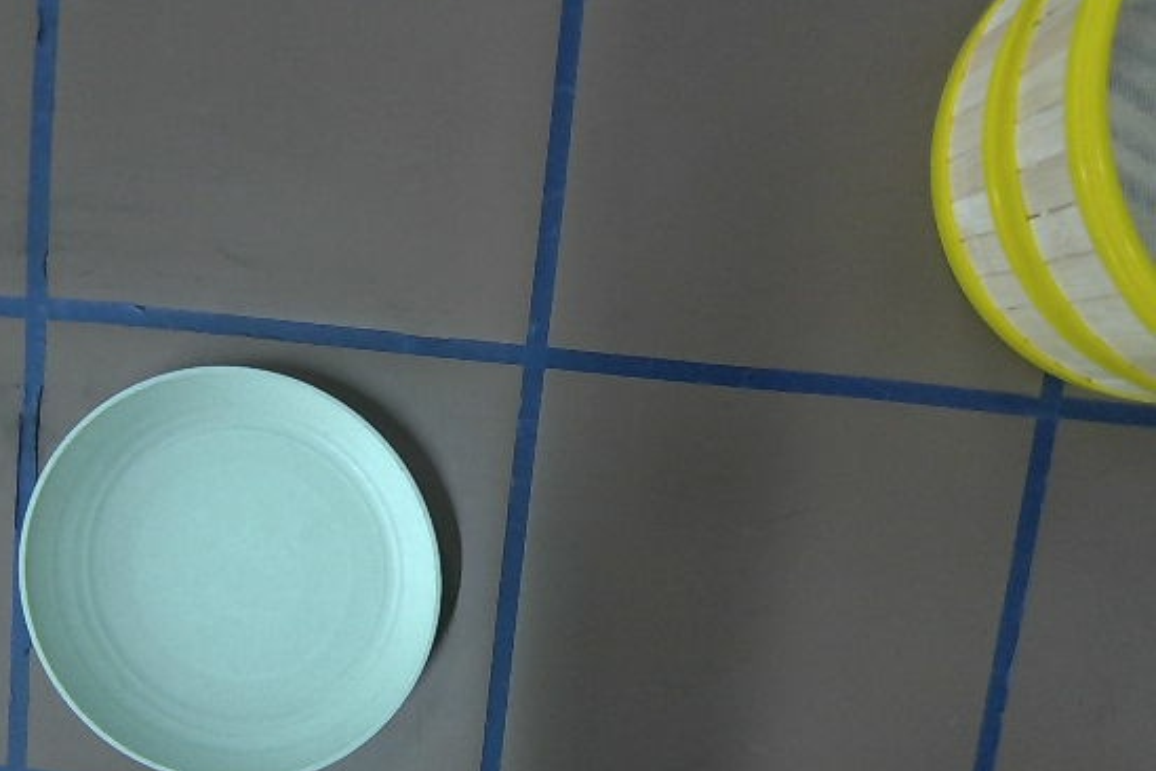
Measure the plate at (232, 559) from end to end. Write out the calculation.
Actual size: about 20.1 cm
Endpoints: (134, 385), (325, 766)
Size in pixels = sqrt((325 - 134)^2 + (766 - 385)^2) = 426 px
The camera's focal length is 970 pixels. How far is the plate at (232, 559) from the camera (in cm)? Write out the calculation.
Depth = focal length * actual size / size in pixels = 970 * 20.1 / 426 = 45.8 cm
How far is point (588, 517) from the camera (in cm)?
47.5
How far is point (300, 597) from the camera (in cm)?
48.2
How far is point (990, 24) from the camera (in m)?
0.42
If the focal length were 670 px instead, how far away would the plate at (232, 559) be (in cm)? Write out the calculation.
Depth = focal length * actual size / size in pixels = 670 * 20.1 / 426 = 31.6 cm
